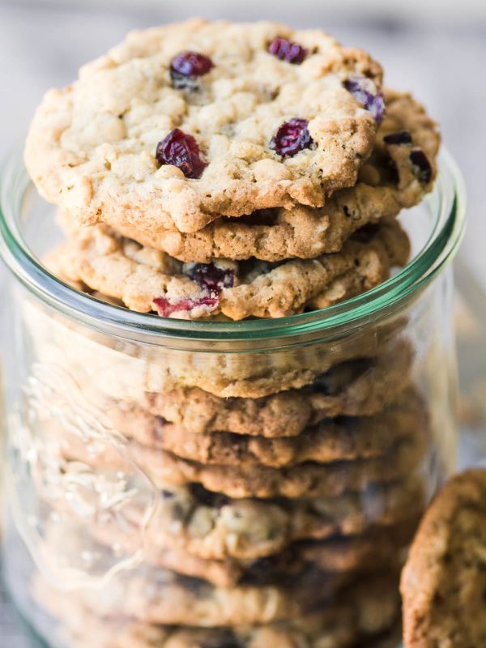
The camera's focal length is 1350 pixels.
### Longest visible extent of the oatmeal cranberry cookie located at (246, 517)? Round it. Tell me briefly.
It's 3 inches long.

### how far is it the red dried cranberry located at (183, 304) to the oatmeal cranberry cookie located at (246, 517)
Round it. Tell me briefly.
Around 2 inches.

